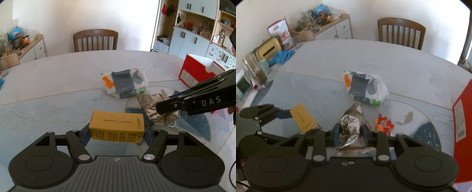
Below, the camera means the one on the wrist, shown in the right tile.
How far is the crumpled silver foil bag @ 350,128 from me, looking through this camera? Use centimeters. 13.6
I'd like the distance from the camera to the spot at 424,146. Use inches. 2.4
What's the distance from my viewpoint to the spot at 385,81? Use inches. 11.5
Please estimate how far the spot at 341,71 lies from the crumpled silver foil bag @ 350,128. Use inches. 9.7
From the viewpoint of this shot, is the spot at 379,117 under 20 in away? yes
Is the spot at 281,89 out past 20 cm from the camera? yes
